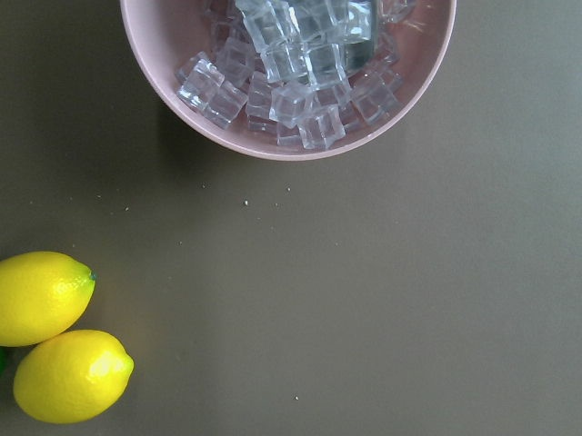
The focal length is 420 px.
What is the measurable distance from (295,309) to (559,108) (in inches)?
11.36

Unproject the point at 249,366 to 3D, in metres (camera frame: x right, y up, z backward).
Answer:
(-0.037, -0.132, -0.369)

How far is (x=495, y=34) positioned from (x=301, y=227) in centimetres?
23.2

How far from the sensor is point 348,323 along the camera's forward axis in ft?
1.215

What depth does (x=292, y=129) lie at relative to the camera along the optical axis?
11.44 inches

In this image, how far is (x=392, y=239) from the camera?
0.366 meters

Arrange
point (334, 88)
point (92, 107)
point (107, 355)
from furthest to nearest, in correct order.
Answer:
1. point (92, 107)
2. point (107, 355)
3. point (334, 88)

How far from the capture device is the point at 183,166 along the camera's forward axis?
0.351 m

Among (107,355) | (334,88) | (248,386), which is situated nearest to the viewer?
(334,88)

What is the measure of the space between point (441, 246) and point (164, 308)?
24.6 cm

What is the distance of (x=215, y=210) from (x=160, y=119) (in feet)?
0.287

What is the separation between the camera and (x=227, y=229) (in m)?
0.358

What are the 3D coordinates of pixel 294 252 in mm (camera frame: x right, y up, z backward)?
(2, -31, -362)

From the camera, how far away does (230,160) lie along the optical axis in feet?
1.157

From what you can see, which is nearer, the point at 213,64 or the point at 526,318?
the point at 213,64

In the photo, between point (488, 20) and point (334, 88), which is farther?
point (488, 20)

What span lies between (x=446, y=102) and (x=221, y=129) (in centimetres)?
19.9

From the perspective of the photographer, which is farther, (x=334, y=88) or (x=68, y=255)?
(x=68, y=255)

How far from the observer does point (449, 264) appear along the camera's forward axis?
37.0 cm

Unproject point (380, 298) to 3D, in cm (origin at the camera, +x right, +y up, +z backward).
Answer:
(7.8, -7.2, -37.0)

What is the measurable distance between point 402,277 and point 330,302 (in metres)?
0.067

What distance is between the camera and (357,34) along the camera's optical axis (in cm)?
26.6

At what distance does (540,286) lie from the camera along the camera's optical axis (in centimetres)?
37.6
